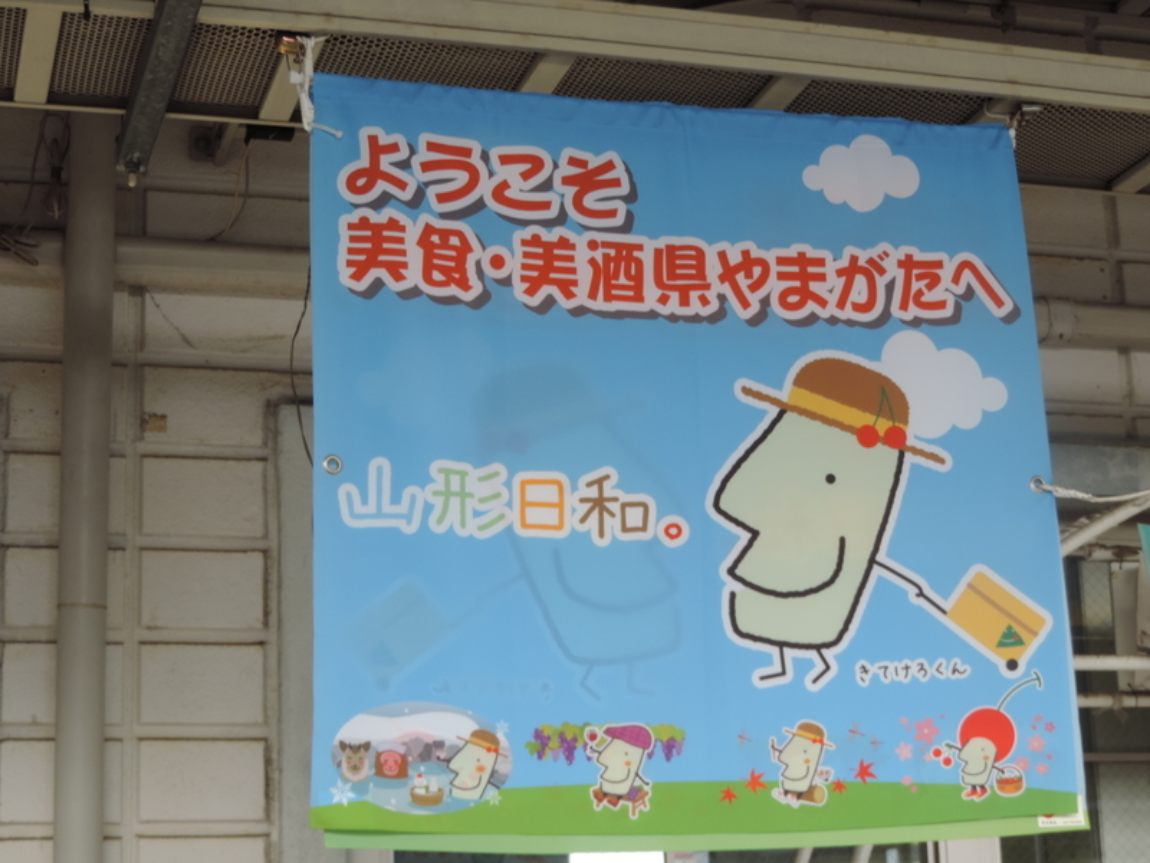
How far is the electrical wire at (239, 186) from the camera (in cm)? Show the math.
Edge pixels: (249, 141), (209, 241)
True size ≈ 25.0 cm
Apparent size = √((249 - 209)² + (241 - 141)²) = 108 px
Focal length ≈ 2320 px
Distance from the camera = focal length × true size / apparent size = 2320 × 25.0 / 108 = 537.0 cm
